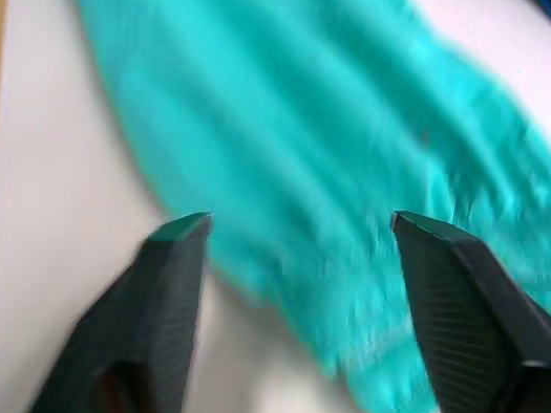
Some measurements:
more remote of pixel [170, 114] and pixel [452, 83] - pixel [452, 83]
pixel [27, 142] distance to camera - 153 mm
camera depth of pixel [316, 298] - 130 mm
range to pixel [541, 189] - 161 mm
